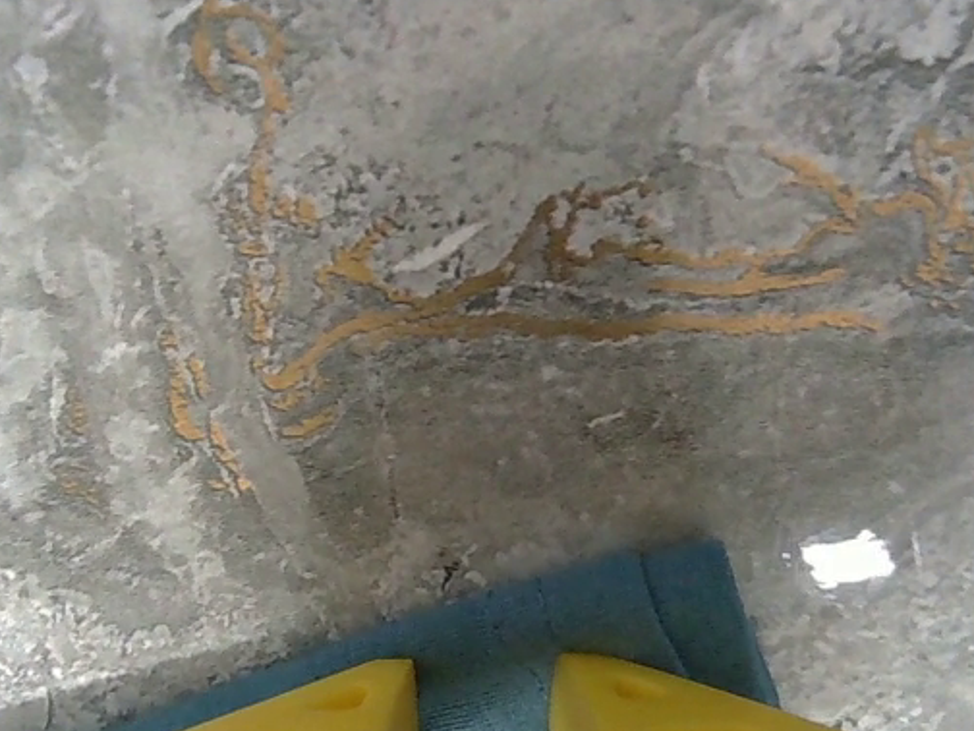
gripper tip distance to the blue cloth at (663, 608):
0.024 m
